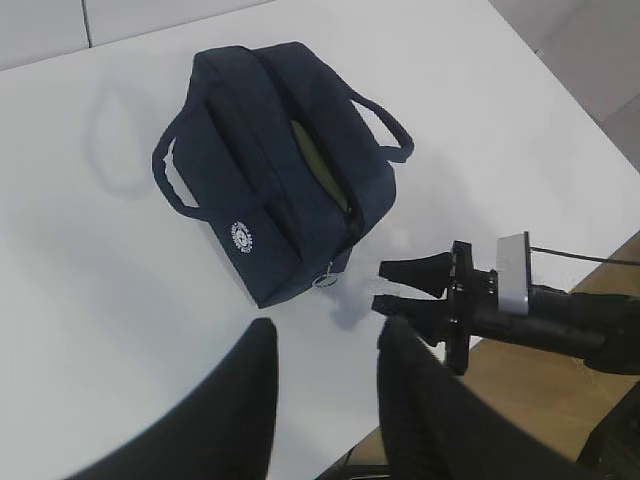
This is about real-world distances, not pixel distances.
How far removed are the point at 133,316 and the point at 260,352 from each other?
46.3 cm

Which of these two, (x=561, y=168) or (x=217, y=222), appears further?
(x=561, y=168)

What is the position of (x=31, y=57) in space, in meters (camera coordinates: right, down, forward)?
(-0.351, -0.203, 0.604)

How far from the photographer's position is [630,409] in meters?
0.624

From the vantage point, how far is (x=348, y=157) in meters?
0.471

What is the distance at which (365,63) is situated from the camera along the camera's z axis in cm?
77.8

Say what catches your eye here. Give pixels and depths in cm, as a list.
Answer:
- lunch box (321, 168): 46.1 cm

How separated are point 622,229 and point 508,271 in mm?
484

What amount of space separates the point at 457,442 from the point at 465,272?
0.390 metres

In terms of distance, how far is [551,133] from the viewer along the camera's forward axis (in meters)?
0.840

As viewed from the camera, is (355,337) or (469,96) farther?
(469,96)

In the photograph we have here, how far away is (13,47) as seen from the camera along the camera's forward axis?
1.895ft

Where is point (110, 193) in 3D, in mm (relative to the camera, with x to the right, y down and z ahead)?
(-239, -35, 565)

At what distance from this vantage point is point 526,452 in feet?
0.220

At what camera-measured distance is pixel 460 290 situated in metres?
0.429

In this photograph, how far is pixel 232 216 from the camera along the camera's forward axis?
0.485m

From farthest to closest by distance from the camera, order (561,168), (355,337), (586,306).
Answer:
(561,168) > (355,337) > (586,306)

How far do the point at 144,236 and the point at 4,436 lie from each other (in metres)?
0.226
